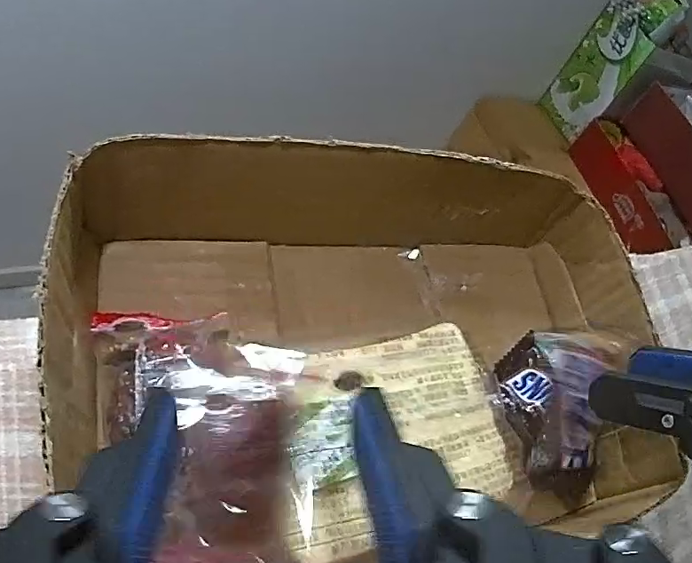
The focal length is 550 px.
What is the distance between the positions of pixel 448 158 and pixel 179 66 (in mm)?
472

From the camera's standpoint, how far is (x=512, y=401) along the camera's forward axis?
0.24m

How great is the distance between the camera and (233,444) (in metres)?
0.15

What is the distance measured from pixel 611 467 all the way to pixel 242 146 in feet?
0.78

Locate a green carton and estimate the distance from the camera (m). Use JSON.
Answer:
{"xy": [614, 59], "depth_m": 0.741}

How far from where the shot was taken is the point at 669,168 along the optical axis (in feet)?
2.44

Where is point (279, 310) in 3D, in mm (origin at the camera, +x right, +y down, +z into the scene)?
(-29, 13, 244)

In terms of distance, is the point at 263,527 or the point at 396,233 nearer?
the point at 263,527

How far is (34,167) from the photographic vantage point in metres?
0.64

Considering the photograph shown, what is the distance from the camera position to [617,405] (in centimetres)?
18.5

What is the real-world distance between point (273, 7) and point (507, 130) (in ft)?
1.43

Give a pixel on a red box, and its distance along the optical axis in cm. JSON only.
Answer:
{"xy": [685, 170], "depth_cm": 71.9}

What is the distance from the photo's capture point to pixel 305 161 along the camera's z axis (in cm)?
22.2

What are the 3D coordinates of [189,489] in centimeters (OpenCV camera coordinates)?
(-4.1, 5.7, 13.7)

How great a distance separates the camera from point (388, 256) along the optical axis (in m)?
0.28

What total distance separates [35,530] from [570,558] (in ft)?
0.27

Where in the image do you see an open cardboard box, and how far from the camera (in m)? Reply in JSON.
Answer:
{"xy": [321, 156], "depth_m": 0.223}

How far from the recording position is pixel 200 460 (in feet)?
0.46

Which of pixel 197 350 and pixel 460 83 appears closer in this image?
pixel 197 350

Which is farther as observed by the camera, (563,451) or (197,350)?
(563,451)
